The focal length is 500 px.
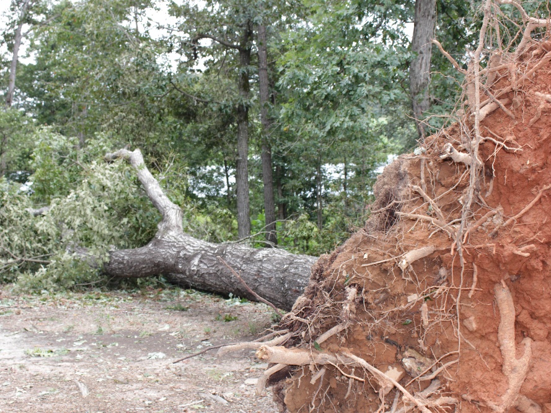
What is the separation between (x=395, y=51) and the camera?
963 cm

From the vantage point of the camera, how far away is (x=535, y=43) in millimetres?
3044

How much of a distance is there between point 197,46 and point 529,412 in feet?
40.2

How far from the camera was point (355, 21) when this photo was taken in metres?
10.3

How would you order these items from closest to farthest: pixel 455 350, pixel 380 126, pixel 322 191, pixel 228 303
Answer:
pixel 455 350
pixel 228 303
pixel 380 126
pixel 322 191

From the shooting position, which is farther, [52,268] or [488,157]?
[52,268]

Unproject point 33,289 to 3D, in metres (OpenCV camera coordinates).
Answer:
(-3.96, 1.36, 8.24)

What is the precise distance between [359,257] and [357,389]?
2.56 feet

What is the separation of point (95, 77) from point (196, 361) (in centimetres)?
1035

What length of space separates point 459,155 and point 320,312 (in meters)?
1.26

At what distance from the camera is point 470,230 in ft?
9.38

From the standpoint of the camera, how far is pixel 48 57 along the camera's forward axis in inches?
820

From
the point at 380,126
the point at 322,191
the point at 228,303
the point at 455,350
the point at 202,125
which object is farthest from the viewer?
the point at 322,191

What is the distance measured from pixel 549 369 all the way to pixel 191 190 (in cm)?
1667

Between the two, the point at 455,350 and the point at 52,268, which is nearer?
the point at 455,350

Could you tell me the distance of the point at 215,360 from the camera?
197 inches

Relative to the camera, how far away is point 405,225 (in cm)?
316

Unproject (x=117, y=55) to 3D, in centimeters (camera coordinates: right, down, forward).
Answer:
(-417, -399, 1329)

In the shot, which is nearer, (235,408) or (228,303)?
(235,408)

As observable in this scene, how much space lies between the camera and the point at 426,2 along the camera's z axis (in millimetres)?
8884

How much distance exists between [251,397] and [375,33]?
8.28 m

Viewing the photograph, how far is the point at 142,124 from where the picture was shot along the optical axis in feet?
46.0

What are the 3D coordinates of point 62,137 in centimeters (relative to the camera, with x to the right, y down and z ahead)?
(-430, -139, 1014)
